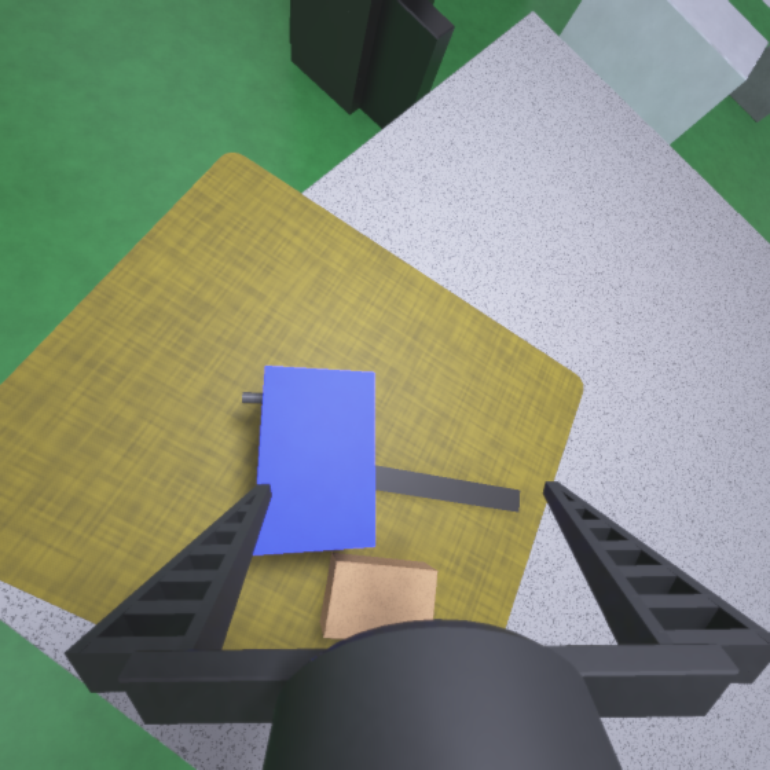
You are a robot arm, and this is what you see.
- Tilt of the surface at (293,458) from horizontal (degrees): 0
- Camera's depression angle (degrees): 70
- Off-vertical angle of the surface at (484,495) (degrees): 90
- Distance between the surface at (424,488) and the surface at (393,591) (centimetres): 9.2
